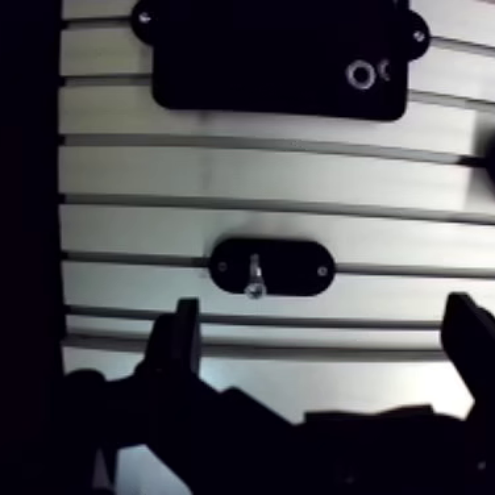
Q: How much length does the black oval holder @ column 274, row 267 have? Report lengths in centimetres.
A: 10.6
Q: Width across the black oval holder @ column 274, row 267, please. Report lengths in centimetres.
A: 4.6
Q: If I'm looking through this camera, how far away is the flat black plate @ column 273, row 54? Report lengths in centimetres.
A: 37.5
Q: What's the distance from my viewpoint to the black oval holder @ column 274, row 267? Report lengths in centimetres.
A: 40.7
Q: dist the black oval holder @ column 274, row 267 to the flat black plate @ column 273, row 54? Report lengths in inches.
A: 6.7
